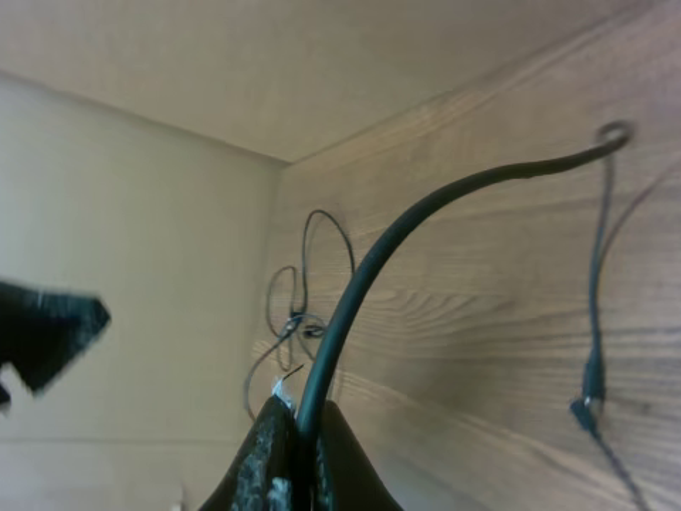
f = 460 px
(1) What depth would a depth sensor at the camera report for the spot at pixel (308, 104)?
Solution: 69 centimeters
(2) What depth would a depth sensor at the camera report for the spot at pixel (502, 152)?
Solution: 50 centimeters
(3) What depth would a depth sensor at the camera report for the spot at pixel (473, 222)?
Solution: 52 centimeters
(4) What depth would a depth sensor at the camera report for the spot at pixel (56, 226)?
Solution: 83 centimeters
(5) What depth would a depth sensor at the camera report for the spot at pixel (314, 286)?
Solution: 80 centimeters
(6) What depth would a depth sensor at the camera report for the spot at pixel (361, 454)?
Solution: 7 centimeters
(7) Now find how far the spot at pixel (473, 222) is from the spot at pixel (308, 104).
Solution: 32 centimeters
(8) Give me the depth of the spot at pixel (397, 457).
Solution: 55 centimeters
